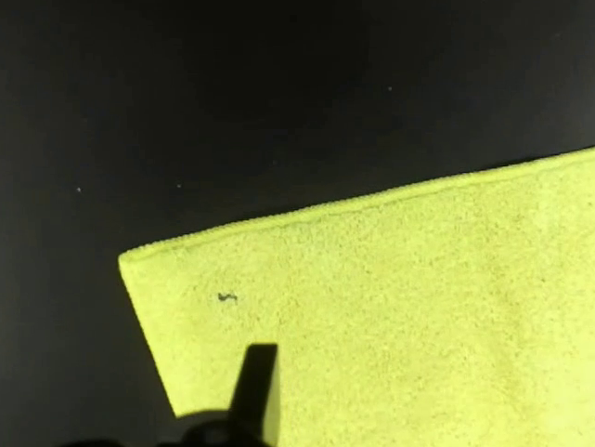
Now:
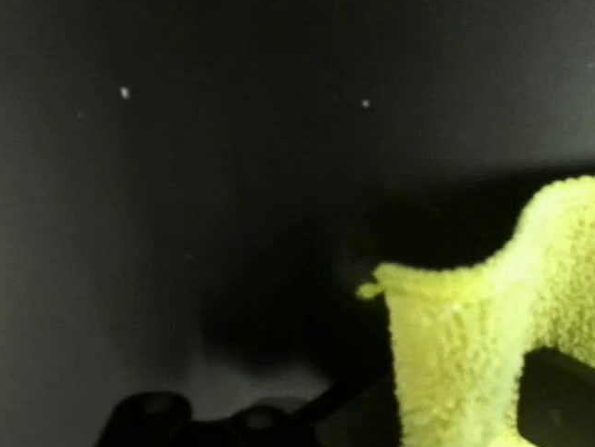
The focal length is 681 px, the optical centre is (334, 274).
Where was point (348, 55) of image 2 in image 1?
[174, 154]
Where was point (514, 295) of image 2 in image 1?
[254, 250]
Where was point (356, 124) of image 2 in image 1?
[182, 181]
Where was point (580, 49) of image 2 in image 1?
[274, 144]
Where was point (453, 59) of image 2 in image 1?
[219, 152]
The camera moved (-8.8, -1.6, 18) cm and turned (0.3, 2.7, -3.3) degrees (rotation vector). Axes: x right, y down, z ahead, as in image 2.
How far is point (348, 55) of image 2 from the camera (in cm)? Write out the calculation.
Same point in image 1: (174, 154)
Lens distortion: small
With the camera's turn undone = (174, 154) rotated by (-0.3, -2.7, 3.3) degrees = (147, 146)
Shift in x = 147 - 348 = -201 px
Pixels from centre = 147 - 334 = -187 px
Depth = (focal length × move right - pixels from centre × move ahead) / shift = (681 × (-8.8) - (-187) × 18) / (-201) = (-5992.8 - (-3366)) / (-201) = -2626.8 / (-201) = 13.1 cm
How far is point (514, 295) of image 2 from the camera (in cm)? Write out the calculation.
Same point in image 1: (254, 250)
Lens distortion: small
With the camera's turn undone = (254, 250) rotated by (-0.3, -2.7, 3.3) degrees = (223, 248)
Shift in x = 223 - 514 = -291 px
Pixels from centre = 223 - 334 = -111 px
Depth = (focal length × move right - pixels from centre × move ahead) / shift = (681 × (-8.8) - (-111) × 18) / (-291) = (-5992.8 - (-1998)) / (-291) = -3994.8 / (-291) = 13.7 cm
